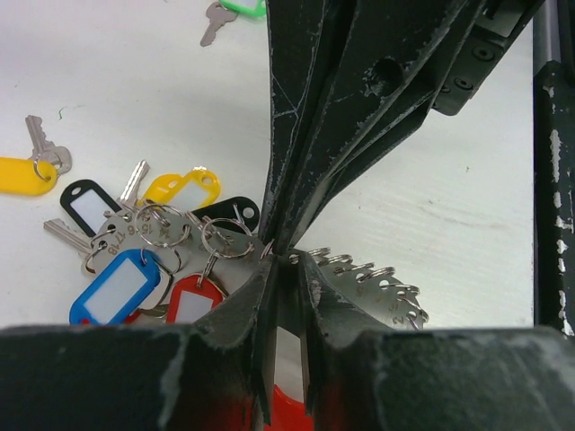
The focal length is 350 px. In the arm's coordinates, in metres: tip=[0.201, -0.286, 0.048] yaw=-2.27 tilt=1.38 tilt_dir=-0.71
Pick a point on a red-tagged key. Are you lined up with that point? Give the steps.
Red-tagged key: pixel (192, 301)
Spot straight below the gripper: (287, 260)
Offset right in the image ≈ -0.039 m
Offset up in the image ≈ -0.016 m
Image right, in the arm's axes = (cos(yaw), sin(yaw)) = (cos(-2.27), sin(-2.27)) = (-0.644, -0.765)
Image up, in the arm's axes = (-sin(yaw), cos(yaw)) = (0.765, -0.644)
Move = offset right · image right + offset up · image up = -0.039 · (-0.644, -0.765) + (-0.016) · (0.765, -0.644) = (0.013, 0.040) m
Target = tip + move = (0.201, -0.286) + (0.013, 0.040) = (0.214, -0.246) m
Distance to move = √(0.013² + 0.040²) = 0.042 m
Lined up (within 0.02 m)? 0.042 ≥ 0.02, so no
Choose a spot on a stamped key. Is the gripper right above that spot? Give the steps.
Stamped key: pixel (218, 15)
Spot straight below the gripper: (287, 260)
Offset right in the image ≈ -0.053 m
Offset up in the image ≈ 0.219 m
Image right, in the arm's axes = (cos(yaw), sin(yaw)) = (cos(-2.27), sin(-2.27)) = (-0.644, -0.765)
Image up, in the arm's axes = (-sin(yaw), cos(yaw)) = (0.765, -0.644)
Move = offset right · image right + offset up · image up = -0.053 · (-0.644, -0.765) + 0.219 · (0.765, -0.644) = (0.202, -0.100) m
Target = tip + move = (0.201, -0.286) + (0.202, -0.100) = (0.403, -0.386) m
Distance to move = √(0.202² + (-0.100)²) = 0.225 m
Lined up (within 0.02 m)? 0.225 ≥ 0.02, so no
